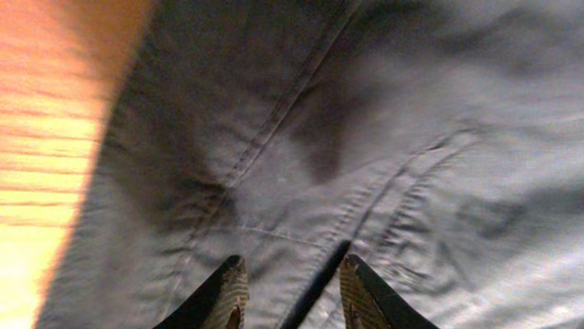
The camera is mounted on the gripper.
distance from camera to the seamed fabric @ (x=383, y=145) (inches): 4.4
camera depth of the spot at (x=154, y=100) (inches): 3.4
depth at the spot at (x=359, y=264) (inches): 3.2
